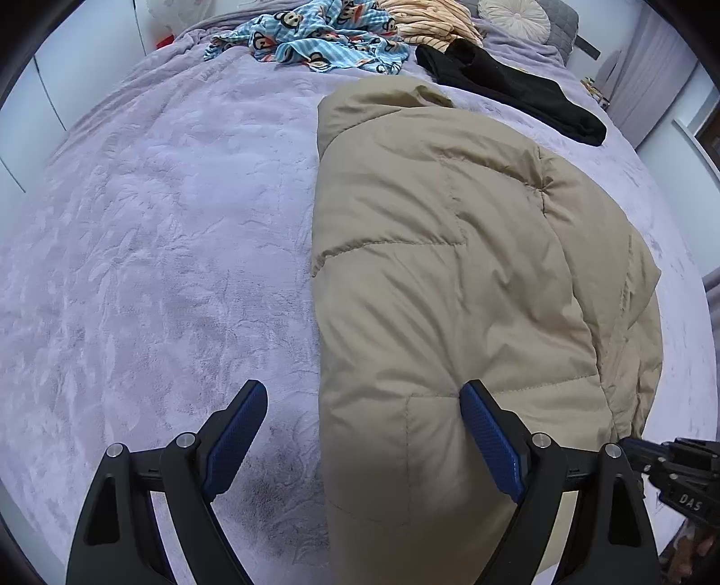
(1) Estimate how far point x=433, y=365 lies from point x=502, y=111 in the physical scene. (in cm)
Solution: About 51.6 cm.
(2) Estimate how far point x=351, y=506 lies from point x=135, y=407 in the physical scene. (in cm)
Solution: About 18.4 cm.
(3) Estimate how far point x=537, y=342 lies from point x=291, y=512 in the physical scene. (in cm)
Solution: About 18.3 cm.
(4) From this vantage point, how far off is point x=291, y=512? (in cm)
Solution: The camera is 14.8 cm from point x=291, y=512.
(5) Need depth of point x=351, y=506 from the camera. (in cm)
Solution: Roughly 9.7 cm.
(6) Which is closer to where the photo was taken from, point x=502, y=111 or point x=537, y=342?
Solution: Point x=537, y=342 is the nearer one.
(7) Which has the larger distance to the camera, point x=433, y=365 or point x=135, y=407?
Solution: Point x=135, y=407, by depth.
